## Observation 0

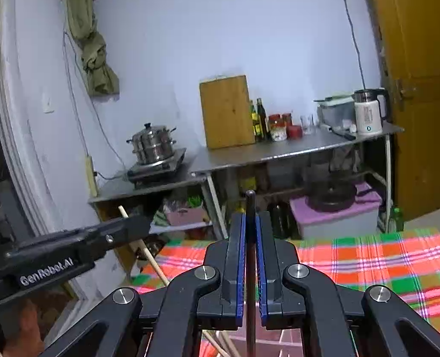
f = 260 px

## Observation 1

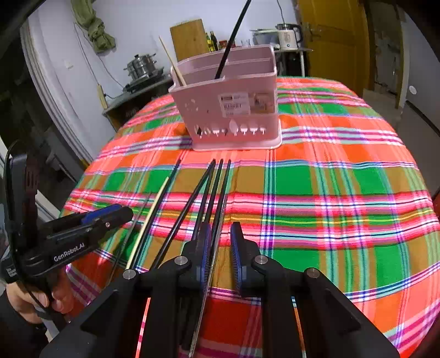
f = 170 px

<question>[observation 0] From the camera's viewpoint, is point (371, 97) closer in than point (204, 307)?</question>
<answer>no</answer>
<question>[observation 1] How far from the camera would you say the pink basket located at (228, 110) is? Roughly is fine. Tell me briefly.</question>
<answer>Approximately 21 cm.</answer>
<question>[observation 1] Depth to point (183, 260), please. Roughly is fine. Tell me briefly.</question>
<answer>Depth: 8 cm.</answer>
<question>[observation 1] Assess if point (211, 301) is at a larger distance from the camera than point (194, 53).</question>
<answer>no</answer>
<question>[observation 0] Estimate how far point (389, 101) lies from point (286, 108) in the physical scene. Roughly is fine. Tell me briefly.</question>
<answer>Just about 68 cm.</answer>
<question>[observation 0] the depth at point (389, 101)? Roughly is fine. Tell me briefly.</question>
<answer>Around 116 cm.</answer>
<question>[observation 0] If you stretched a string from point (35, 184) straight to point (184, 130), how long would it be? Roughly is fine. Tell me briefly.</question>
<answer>Approximately 104 cm.</answer>
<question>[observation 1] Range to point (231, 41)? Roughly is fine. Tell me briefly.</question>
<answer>Roughly 13 cm from the viewpoint.</answer>
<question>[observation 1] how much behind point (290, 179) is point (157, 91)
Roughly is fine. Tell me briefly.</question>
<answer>101 cm behind.</answer>
